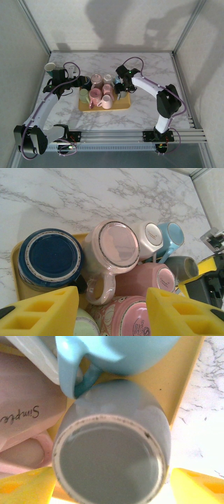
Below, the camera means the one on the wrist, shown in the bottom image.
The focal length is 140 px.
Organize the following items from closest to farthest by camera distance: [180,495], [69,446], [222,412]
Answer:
[69,446]
[180,495]
[222,412]

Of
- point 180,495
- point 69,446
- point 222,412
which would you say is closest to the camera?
point 69,446

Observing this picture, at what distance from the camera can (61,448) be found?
0.202 ft

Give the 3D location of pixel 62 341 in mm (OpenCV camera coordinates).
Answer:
(-22, -36, 61)

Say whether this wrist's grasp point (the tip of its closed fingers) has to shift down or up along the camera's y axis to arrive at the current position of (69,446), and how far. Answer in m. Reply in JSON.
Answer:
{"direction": "up", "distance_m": 0.025}

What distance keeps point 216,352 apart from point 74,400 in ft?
0.506

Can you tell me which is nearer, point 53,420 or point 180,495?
point 180,495

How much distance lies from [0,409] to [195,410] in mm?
174

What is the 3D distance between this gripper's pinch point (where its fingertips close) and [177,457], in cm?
11.0

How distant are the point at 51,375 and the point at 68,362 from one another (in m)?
0.034

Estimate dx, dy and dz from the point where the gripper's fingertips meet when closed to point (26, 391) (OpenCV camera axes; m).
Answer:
(-0.063, -0.057, 0.006)

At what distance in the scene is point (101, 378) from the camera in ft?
0.487

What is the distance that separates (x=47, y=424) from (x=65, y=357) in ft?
0.295

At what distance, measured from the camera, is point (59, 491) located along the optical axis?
197 millimetres

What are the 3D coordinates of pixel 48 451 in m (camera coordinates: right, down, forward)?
(-0.072, 0.035, 0.157)

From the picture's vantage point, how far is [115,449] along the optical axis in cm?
5.8

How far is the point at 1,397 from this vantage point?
0.083m

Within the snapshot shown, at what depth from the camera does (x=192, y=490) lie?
6.9cm

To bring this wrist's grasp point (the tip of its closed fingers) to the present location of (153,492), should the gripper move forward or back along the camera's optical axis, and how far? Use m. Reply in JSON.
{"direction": "back", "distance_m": 0.031}

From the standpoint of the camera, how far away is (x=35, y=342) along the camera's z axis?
81mm

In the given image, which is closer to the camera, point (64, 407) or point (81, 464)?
point (81, 464)

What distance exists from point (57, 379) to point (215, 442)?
7.04 inches

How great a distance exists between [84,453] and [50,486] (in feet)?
0.156

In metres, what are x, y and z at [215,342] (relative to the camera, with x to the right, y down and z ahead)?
(0.100, -0.076, 0.132)

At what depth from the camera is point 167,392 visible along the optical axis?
0.479 feet

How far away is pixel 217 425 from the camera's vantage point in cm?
15.3

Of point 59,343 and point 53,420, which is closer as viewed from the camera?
point 59,343
